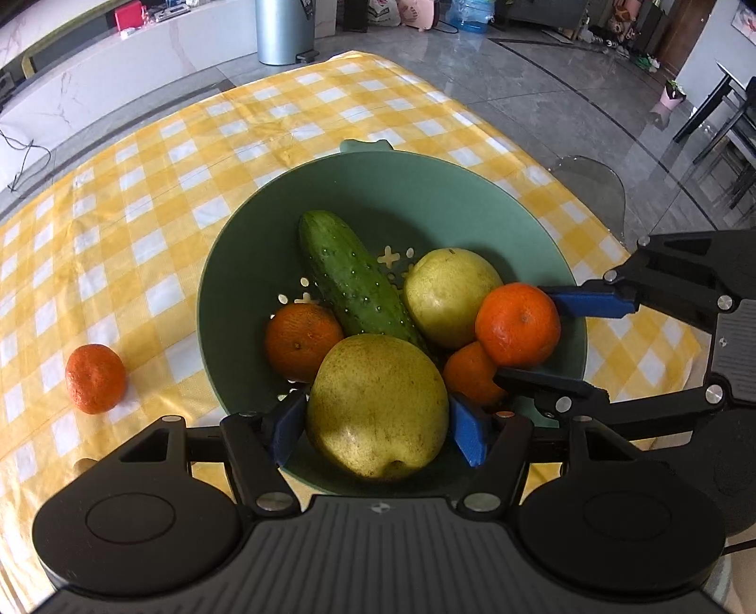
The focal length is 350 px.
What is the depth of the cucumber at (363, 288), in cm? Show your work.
Real size ≈ 3.9 cm
Endpoints: (330, 308), (387, 274)
Size in the image = √((387 - 330)² + (308 - 274)²) = 66 px
Depth = focal length × real size / size in the image = 350 × 3.9 / 66 = 20.7 cm
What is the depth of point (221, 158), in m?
0.301
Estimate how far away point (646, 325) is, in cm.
27.2
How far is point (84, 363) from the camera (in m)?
0.165
